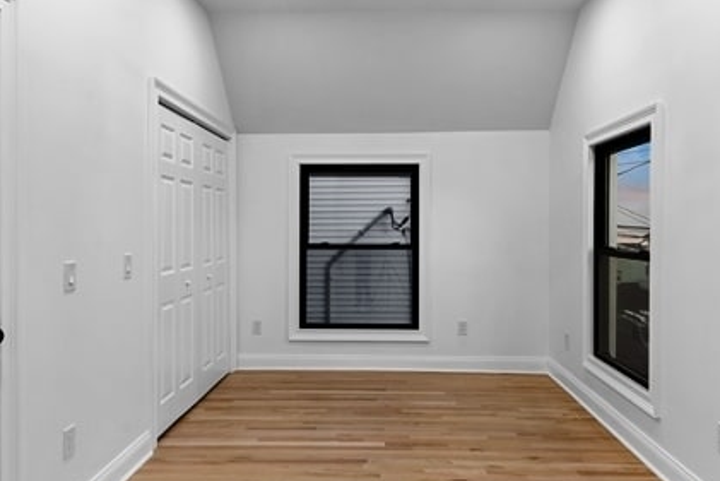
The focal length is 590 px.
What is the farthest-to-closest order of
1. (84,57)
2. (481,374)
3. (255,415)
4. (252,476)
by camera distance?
(481,374)
(255,415)
(252,476)
(84,57)

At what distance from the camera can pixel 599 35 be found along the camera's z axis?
12.3 feet

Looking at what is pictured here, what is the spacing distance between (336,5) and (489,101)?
1498 mm

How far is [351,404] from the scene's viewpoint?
4137mm

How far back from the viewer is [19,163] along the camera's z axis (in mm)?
2070

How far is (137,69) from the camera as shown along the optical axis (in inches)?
118

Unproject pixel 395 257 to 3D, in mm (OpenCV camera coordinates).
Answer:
(320, 146, 5240)

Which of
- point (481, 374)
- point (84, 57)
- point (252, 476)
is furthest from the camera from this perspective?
point (481, 374)

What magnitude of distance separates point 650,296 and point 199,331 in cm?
286

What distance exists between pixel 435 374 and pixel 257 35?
3033 millimetres

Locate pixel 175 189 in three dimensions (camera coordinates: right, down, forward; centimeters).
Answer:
(-112, -31, 359)

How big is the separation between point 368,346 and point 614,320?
2.08 metres

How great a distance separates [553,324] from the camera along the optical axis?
4.89 m

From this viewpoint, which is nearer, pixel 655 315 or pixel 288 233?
pixel 655 315

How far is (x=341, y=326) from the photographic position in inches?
206

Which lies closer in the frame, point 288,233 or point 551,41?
point 551,41

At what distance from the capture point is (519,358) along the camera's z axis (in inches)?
198

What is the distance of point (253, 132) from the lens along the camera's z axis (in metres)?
5.04

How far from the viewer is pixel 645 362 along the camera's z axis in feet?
11.0

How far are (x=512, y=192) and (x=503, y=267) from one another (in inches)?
25.3

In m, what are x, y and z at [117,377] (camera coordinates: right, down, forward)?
(-1.14, 0.64, 2.85)

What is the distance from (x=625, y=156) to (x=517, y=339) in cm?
197
